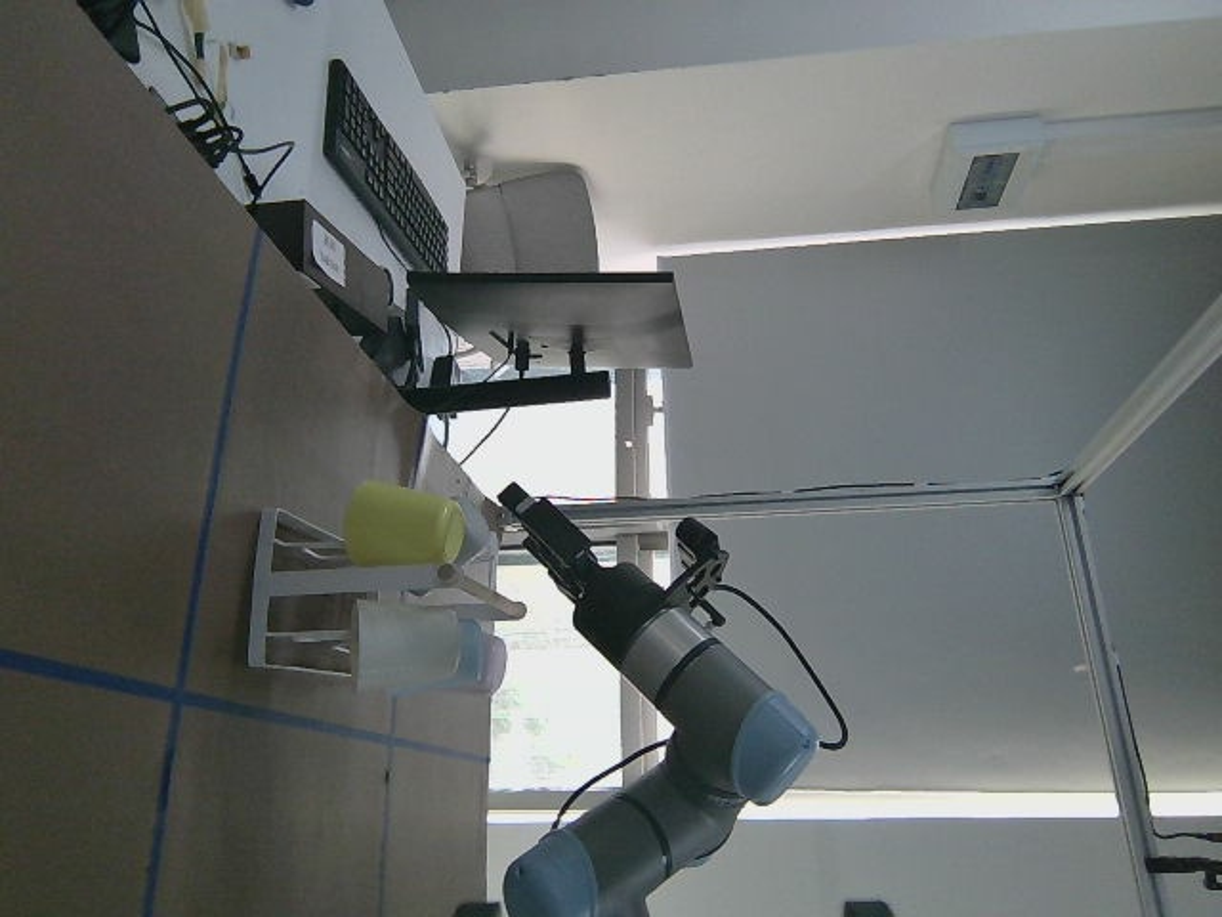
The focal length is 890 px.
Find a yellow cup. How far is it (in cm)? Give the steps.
Location: (396, 524)
Edges: (344, 523), (463, 523)
Size in pixels = 463 - 344 = 119 px
Real size ≈ 10.0 cm
Depth = focal length * real size / size in pixels = 890 * 10.0 / 119 = 74.8 cm
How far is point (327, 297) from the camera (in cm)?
101.6
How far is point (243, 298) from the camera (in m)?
0.749
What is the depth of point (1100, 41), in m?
2.137
